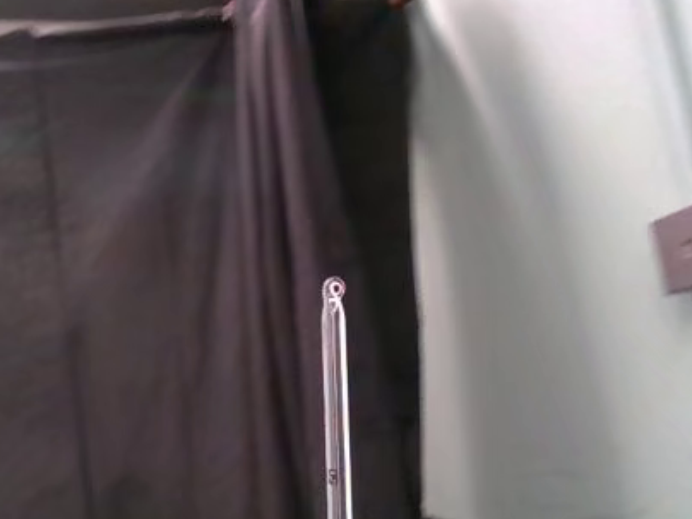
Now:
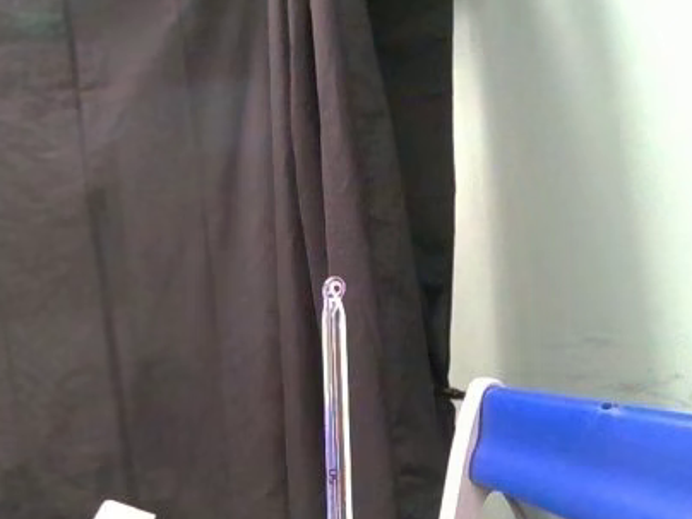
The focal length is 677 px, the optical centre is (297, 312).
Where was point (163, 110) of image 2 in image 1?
[140, 251]
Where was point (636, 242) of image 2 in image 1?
[595, 381]
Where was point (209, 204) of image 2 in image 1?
[185, 341]
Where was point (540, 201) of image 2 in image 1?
[502, 335]
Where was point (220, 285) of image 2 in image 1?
[196, 420]
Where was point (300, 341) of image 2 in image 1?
[279, 481]
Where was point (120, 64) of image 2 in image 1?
[98, 208]
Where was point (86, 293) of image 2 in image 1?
[61, 432]
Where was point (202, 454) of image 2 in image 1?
out of view
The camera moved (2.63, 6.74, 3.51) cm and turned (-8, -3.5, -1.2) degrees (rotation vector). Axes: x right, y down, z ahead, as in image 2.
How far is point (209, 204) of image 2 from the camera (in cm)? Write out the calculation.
Same point in image 1: (185, 341)
Lens distortion: small
Without the rotation = (185, 341) rotated by (8, 3.5, 1.2) degrees = (227, 244)
Parallax in y = 244 - 204 = 40 px
Pixels from centre = 244 - 312 = -68 px
Depth = (focal length × move down - pixels from centre × move ahead) / parallax = (677 × 6.74 - (-68) × 3.51) / 40 = (4562.98 - (-238.68)) / 40 = 4801.66 / 40 = 120.0 cm
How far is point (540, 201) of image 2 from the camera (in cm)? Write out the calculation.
Same point in image 1: (502, 335)
Lens distortion: small
Without the rotation = (502, 335) rotated by (8, 3.5, 1.2) degrees = (550, 245)
Parallax in y = 245 - 201 = 44 px
Pixels from centre = 245 - 312 = -67 px
Depth = (focal length × move down - pixels from centre × move ahead) / parallax = (677 × 6.74 - (-67) × 3.51) / 44 = (4562.98 - (-235.17)) / 44 = 4798.15 / 44 = 109.0 cm
